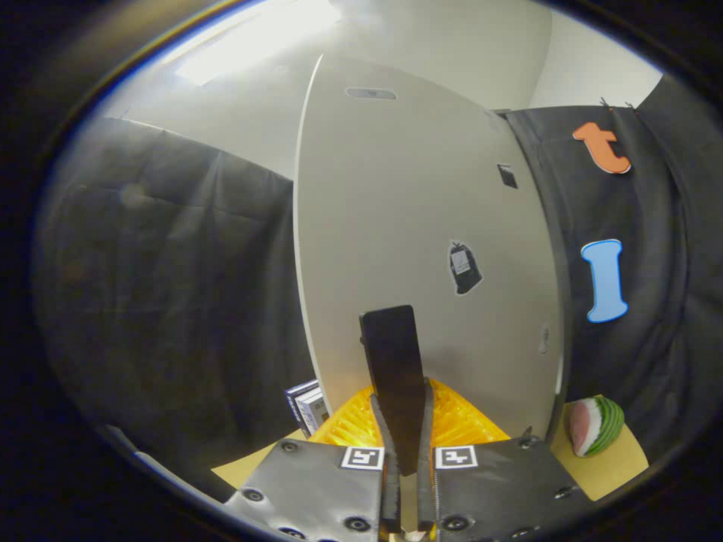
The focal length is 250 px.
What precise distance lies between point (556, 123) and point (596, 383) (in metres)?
1.127

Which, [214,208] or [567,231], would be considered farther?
[214,208]

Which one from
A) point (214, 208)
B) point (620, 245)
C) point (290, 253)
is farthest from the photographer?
point (290, 253)

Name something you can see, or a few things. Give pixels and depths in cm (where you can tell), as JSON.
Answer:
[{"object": "tan tabletop", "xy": [605, 470]}, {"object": "watermelon-slice toy", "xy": [594, 425]}, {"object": "small black sticker", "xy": [463, 266]}, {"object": "cabinet", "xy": [498, 361]}, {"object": "small blue-and-white box", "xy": [306, 406], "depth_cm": 58.1}]

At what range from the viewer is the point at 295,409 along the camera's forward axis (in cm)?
61.5

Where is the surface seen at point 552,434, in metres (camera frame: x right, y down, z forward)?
(0.304, 0.328, 0.230)

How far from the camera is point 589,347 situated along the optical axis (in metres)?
0.508

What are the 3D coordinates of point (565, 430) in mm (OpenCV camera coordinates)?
(571, 558, 385)

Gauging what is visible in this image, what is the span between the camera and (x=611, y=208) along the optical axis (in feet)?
1.455

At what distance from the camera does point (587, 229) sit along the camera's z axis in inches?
20.29

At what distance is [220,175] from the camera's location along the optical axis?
77.9 cm

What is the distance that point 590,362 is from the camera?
497 millimetres

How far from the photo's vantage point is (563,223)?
1.879ft

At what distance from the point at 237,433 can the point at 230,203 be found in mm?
954

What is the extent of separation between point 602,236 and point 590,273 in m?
0.146

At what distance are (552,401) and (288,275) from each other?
96.3cm

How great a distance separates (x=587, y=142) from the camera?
46.0cm

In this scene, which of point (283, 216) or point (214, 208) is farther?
point (283, 216)
